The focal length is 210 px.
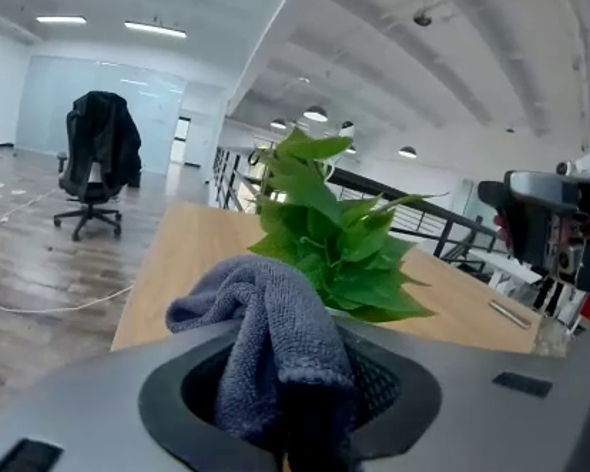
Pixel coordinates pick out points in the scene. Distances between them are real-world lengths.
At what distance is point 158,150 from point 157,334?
5.196 m

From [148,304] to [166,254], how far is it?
13.8cm

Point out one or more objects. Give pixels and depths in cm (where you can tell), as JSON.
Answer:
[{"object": "office chair", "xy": [99, 157], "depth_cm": 109.0}, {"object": "grey-blue cloth", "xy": [265, 341]}]

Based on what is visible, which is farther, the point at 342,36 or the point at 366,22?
the point at 342,36

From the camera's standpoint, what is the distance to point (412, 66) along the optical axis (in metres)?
3.263

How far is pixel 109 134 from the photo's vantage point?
3.539ft

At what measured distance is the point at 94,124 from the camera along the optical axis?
3.281 feet

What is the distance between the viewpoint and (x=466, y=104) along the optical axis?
3.795 meters

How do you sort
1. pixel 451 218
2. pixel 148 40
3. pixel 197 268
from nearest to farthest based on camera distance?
pixel 197 268 < pixel 451 218 < pixel 148 40

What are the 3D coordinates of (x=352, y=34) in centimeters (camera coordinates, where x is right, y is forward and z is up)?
(110.0, 288.7, 358.1)

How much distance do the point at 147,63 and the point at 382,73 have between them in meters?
5.252

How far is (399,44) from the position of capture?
2.743m

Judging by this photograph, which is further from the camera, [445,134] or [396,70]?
[445,134]

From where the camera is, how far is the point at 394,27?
2408mm

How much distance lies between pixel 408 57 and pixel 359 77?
1.400m

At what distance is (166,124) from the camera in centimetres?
395.1

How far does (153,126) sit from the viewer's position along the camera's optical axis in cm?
379.3

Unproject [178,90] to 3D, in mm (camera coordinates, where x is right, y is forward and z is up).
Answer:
(-2617, 3842, 3262)
